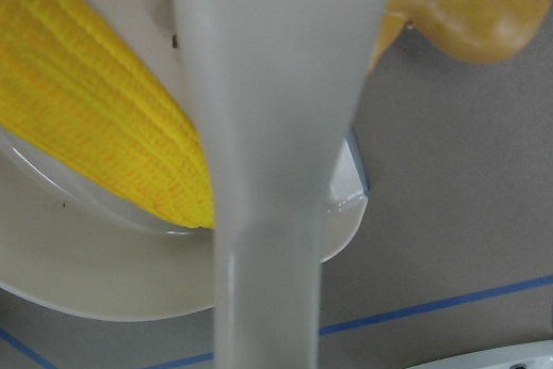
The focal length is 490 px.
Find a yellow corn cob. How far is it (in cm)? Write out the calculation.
Position in the image: (37, 63)
Edges: (25, 139), (100, 19)
Size in pixels = √((100 - 25)² + (139 - 19)²) = 142 px
Physical size ≈ 4.9 cm
Distance from the camera = focal length × physical size / size in pixels = 490 × 4.9 / 142 = 16.9 cm
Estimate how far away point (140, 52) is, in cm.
18.4
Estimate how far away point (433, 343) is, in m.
0.39
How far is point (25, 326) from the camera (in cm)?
38.3
